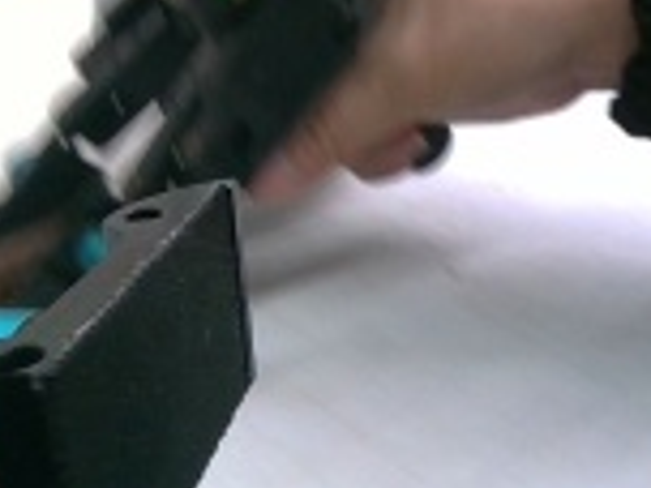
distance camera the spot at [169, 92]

Depth: 0.311 m.

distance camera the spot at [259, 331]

Depth: 0.299 m.

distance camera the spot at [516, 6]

Depth: 0.290 m.

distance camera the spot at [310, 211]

Depth: 0.374 m.

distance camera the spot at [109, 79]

Depth: 0.308 m.

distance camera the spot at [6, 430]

Depth: 0.072 m.

